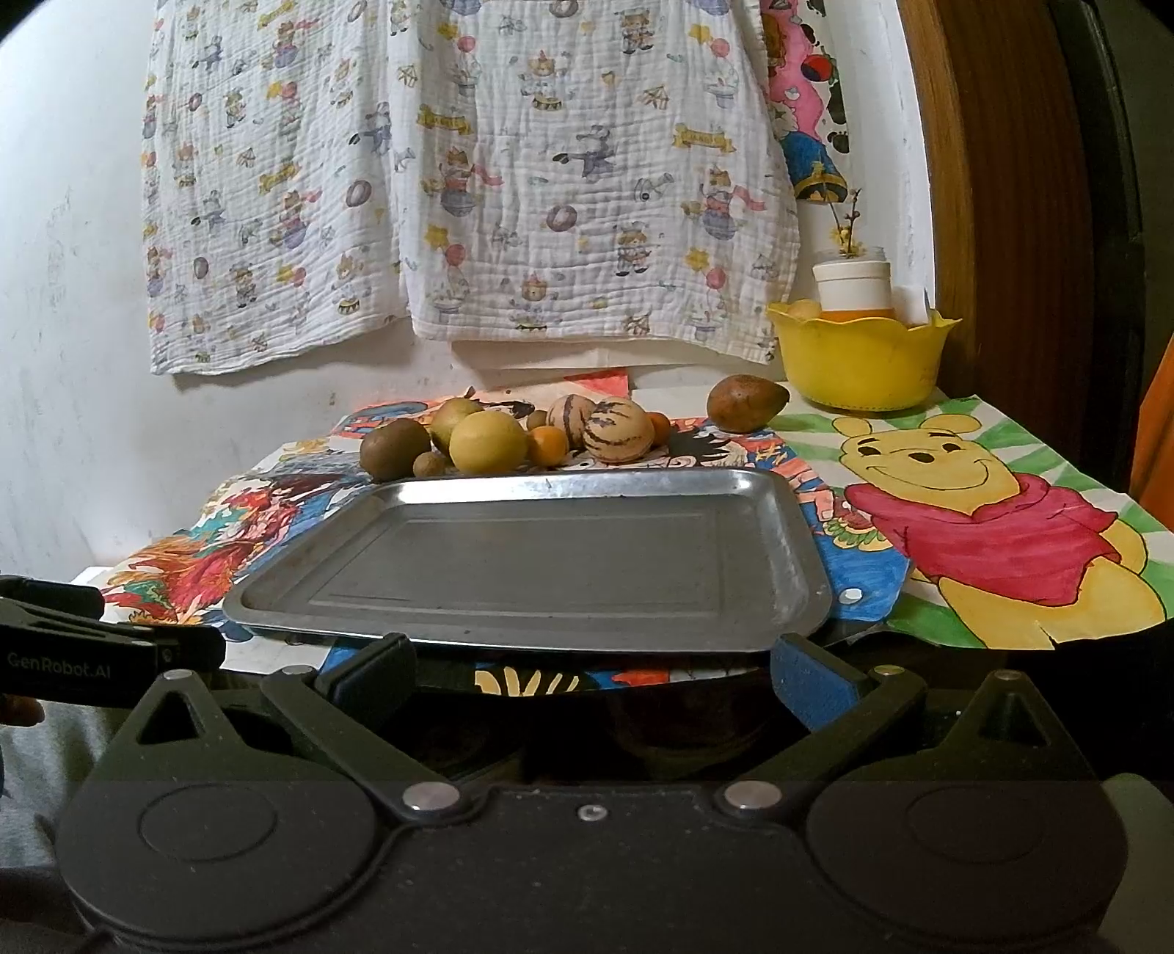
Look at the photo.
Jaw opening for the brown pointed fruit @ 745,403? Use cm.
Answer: 6.6 cm
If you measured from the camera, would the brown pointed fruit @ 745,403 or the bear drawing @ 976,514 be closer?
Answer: the bear drawing
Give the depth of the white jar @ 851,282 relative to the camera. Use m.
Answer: 0.464 m
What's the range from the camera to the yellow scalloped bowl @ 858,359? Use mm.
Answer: 457 mm
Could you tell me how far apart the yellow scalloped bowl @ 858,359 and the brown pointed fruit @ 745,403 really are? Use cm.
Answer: 12.6 cm
